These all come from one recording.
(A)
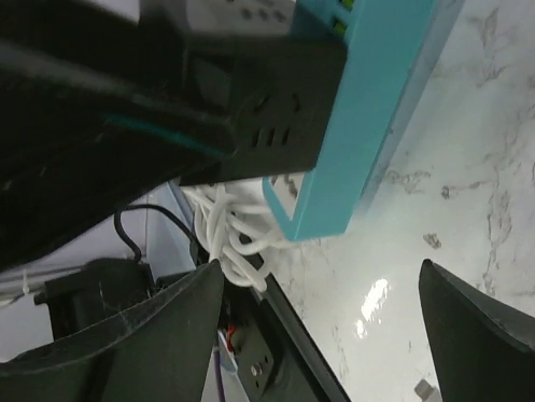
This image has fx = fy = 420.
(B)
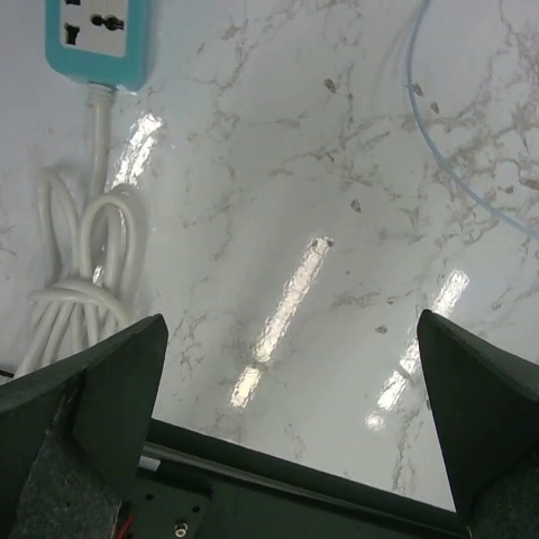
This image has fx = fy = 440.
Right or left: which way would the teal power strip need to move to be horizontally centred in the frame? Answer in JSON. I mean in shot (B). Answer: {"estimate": "right"}
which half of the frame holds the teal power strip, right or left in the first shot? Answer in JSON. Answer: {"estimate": "right"}
